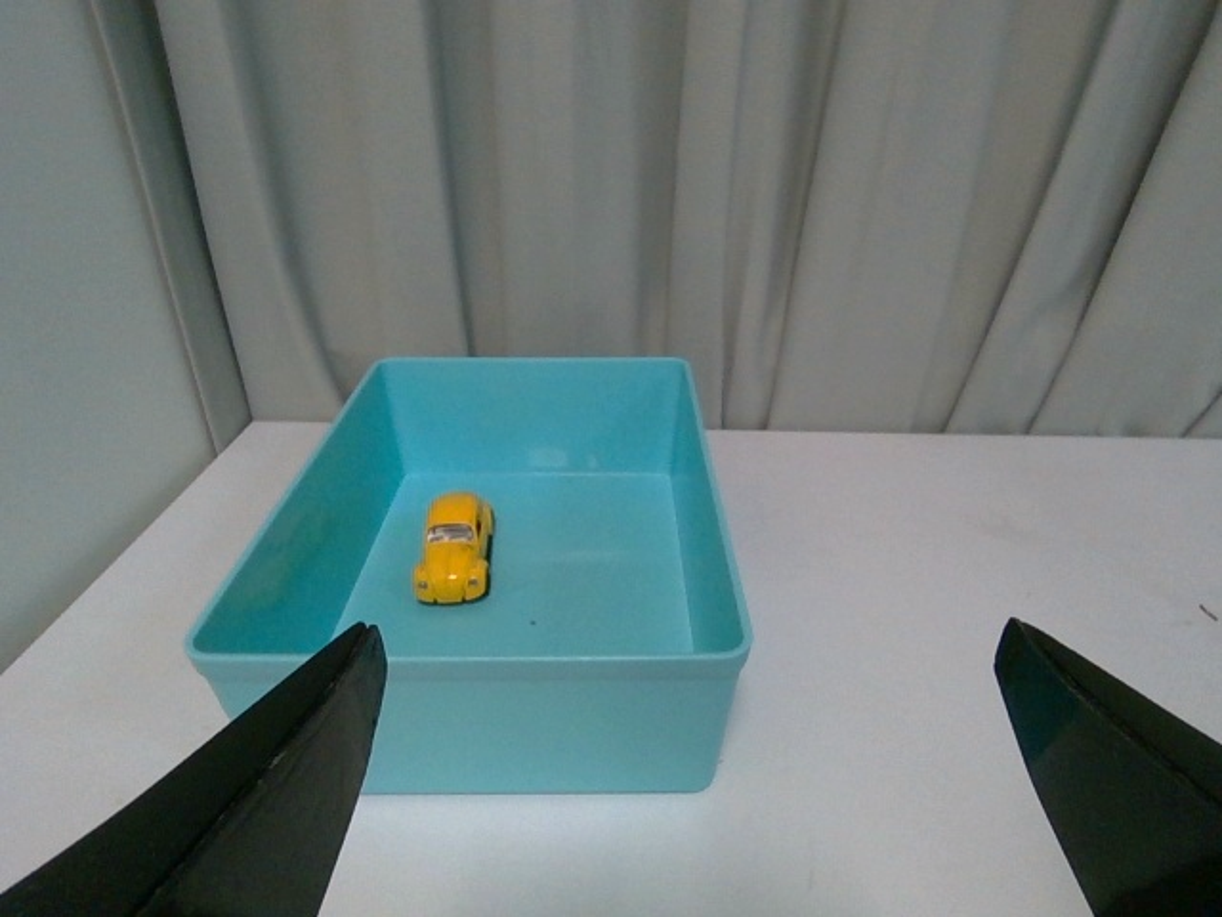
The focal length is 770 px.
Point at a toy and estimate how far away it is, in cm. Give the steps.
Location: (455, 547)
Endpoints: (422, 547), (489, 551)
Size in the image = √((489 − 422)² + (551 − 547)²) = 67 px
Actual size ≈ 4.2 cm
Depth = focal length × actual size ÷ size in the image = 770 × 4.2 ÷ 67 = 48.3 cm
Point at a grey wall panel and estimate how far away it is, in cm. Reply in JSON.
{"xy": [88, 287], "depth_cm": 50.2}
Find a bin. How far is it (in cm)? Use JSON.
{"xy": [718, 574], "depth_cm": 36.3}
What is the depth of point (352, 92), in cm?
54.0
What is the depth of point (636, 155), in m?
0.559
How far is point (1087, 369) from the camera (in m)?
0.633
